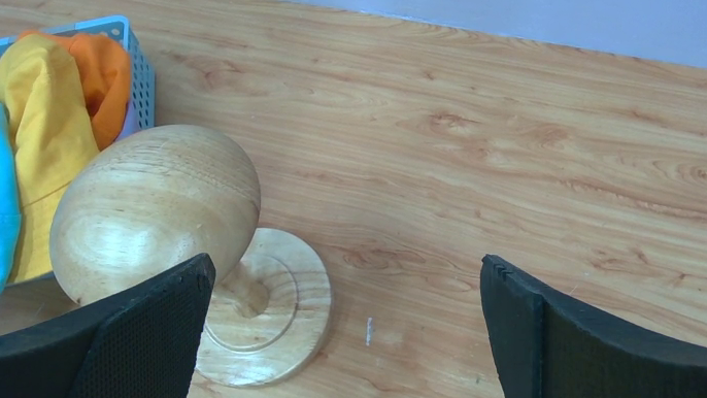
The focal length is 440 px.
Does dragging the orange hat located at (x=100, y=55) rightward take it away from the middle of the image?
no
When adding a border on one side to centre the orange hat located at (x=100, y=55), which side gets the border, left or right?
left
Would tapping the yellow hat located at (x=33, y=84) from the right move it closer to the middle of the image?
no
